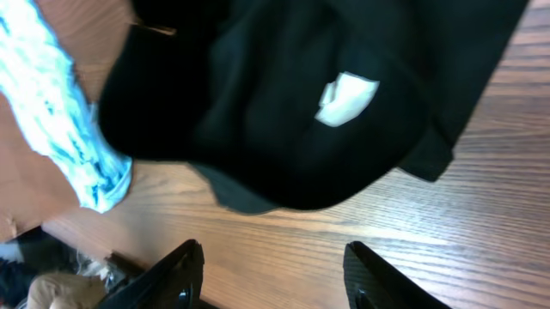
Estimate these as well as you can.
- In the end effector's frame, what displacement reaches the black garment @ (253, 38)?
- 1.7 cm to the left, 6.3 cm up and 16.7 cm forward
